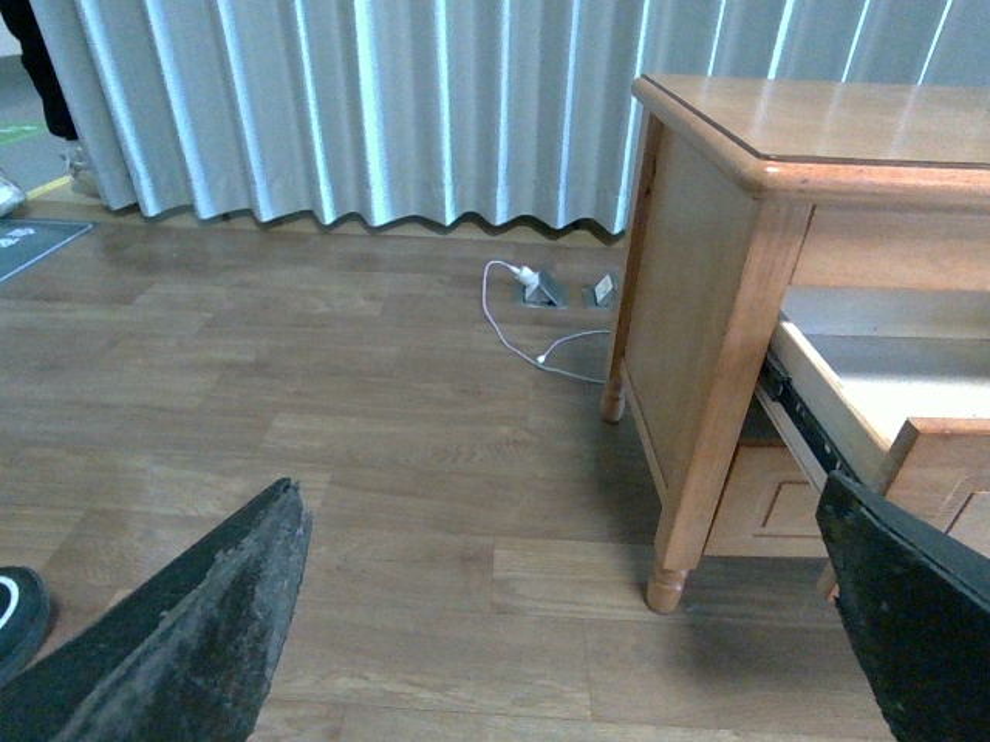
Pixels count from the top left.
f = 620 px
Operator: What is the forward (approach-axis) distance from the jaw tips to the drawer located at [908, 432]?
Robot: around 0.19 metres
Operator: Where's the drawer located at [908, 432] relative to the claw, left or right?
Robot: right
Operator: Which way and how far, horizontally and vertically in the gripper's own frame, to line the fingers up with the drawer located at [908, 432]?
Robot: right: 0.21 metres, down: 0.12 metres
